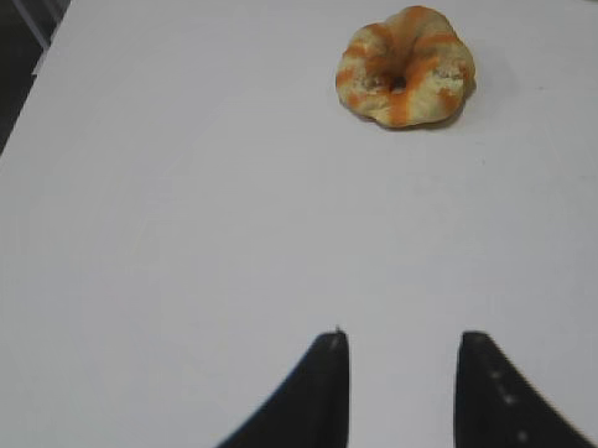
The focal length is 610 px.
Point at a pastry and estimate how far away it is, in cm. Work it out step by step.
Position in the image: (405, 66)
Opposite edges: (340, 103), (466, 46)
Span in the image = sqrt((466 - 340)^2 + (103 - 46)^2) = 138 px
Real span: about 9.7 cm
Depth = focal length * real span / span in the image = 610 * 9.7 / 138 = 42.9 cm
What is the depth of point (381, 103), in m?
0.424
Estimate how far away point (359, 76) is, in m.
0.428
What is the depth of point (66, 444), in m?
0.306
